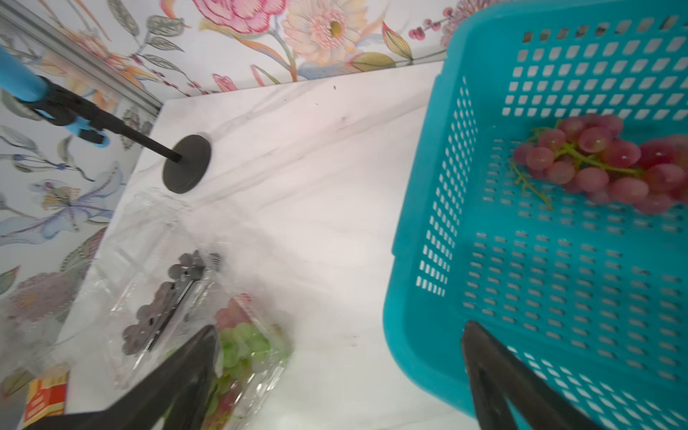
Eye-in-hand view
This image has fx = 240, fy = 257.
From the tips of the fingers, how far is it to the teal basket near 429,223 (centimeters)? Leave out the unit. 11.1
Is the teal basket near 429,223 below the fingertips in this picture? no
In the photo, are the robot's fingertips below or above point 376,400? above
